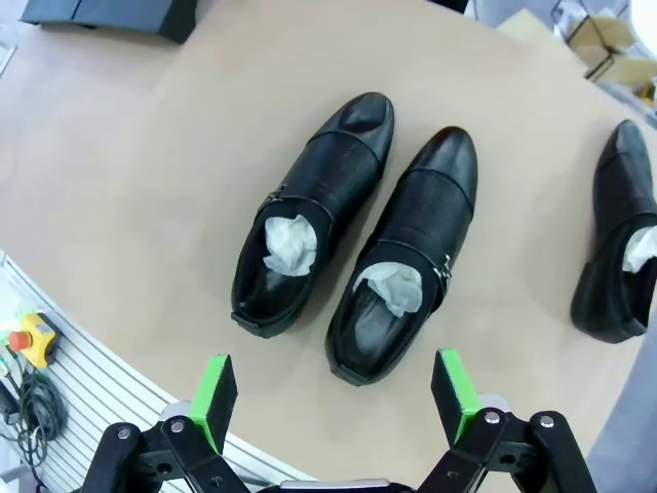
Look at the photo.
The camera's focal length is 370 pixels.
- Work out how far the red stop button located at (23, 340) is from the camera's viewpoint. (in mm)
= 500
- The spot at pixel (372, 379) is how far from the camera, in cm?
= 29.8
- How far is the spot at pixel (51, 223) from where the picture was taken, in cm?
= 44.0
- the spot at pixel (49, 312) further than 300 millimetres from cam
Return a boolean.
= True
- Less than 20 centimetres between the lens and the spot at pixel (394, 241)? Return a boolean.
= False
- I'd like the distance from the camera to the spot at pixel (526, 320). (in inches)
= 14.4
